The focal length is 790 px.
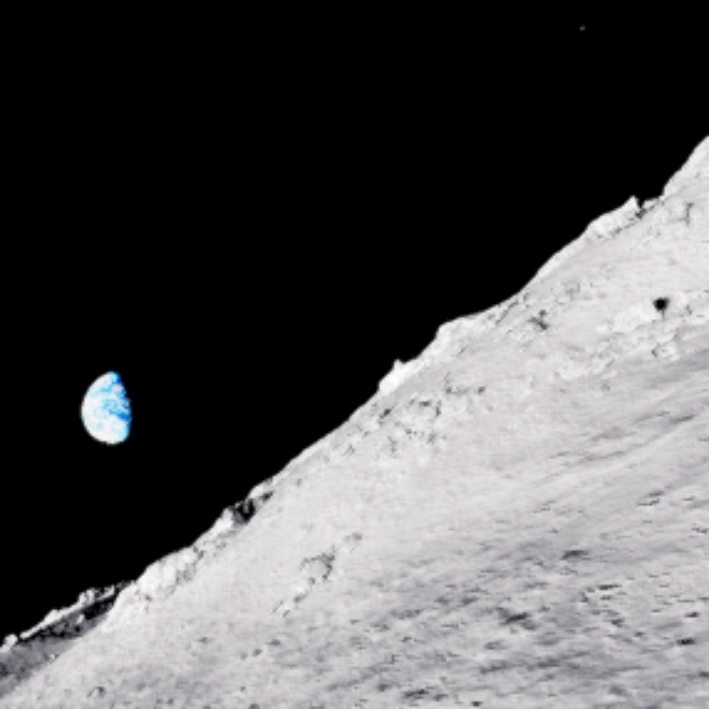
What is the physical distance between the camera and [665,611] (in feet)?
51.7

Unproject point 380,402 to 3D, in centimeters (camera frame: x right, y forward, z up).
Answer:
(239, 6498, -392)

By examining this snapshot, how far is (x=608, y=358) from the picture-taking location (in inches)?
1551

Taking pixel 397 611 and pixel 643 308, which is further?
pixel 643 308

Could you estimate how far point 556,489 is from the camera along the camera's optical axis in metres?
29.3

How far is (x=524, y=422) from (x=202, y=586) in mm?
25867

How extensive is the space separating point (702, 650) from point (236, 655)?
26942mm

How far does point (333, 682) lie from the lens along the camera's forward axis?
24.8 metres

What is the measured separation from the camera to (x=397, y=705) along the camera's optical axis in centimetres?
1958

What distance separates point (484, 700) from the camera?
16.9 m

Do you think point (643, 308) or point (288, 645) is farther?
point (643, 308)

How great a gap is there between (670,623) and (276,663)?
20364 millimetres

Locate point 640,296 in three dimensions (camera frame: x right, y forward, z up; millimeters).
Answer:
(16887, 45086, 3409)

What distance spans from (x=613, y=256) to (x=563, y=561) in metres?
36.2

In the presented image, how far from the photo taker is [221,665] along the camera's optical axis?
1448 inches

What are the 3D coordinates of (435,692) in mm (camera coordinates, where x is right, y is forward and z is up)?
(1986, 18900, -7996)

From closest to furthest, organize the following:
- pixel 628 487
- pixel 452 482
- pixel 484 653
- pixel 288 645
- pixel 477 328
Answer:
pixel 484 653 → pixel 628 487 → pixel 288 645 → pixel 452 482 → pixel 477 328

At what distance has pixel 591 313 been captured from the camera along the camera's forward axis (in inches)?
1854

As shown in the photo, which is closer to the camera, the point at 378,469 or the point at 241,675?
the point at 241,675

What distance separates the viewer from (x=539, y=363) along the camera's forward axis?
1764 inches

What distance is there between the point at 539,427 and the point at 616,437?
23.7ft

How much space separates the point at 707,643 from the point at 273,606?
28379 mm

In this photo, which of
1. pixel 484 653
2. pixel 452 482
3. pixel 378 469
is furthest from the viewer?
pixel 378 469
